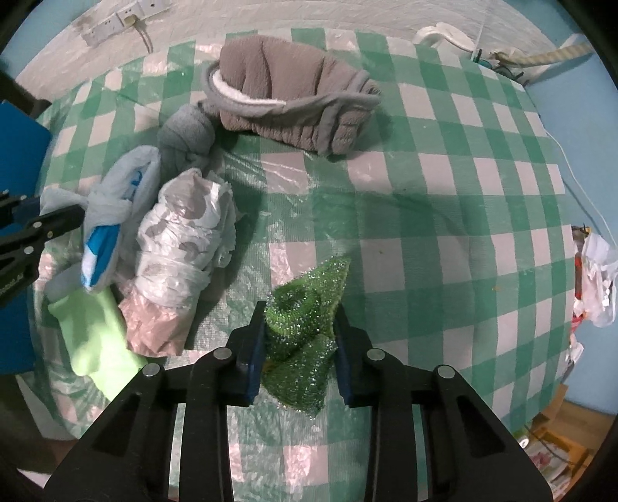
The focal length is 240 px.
[request] How far off is the spot at pixel [291, 376] from whoever took this picture?
[reply] 3.8 inches
[request] What is the depth value of the spot at pixel [398, 173]?
[reply] 6.2 inches
[request] State how much farther from the camera the spot at pixel [349, 63] is than the spot at pixel [250, 442].
[reply] 1.3 inches
[request] Find the distance between the spot at pixel [191, 192] and the camera.
[reply] 4.5 inches
